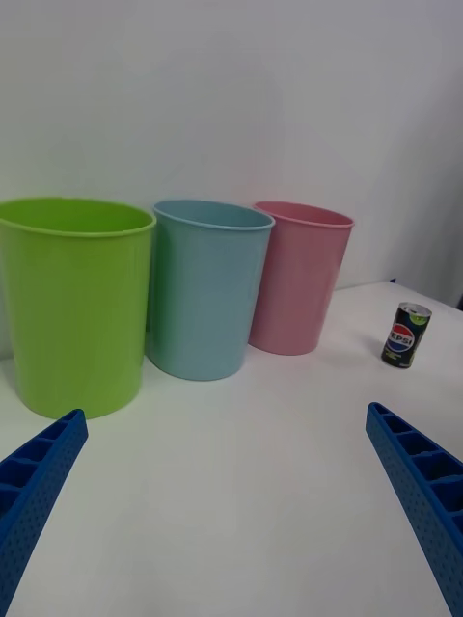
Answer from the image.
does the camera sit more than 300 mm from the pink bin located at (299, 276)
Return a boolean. True
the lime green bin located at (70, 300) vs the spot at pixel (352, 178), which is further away The spot at pixel (352, 178)
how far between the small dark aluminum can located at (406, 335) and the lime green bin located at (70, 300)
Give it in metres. 0.514 m
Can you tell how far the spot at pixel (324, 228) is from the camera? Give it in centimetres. 53.8 cm
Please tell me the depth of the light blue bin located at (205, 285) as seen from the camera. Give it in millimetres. 464 mm
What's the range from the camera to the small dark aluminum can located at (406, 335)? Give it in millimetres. 619 mm
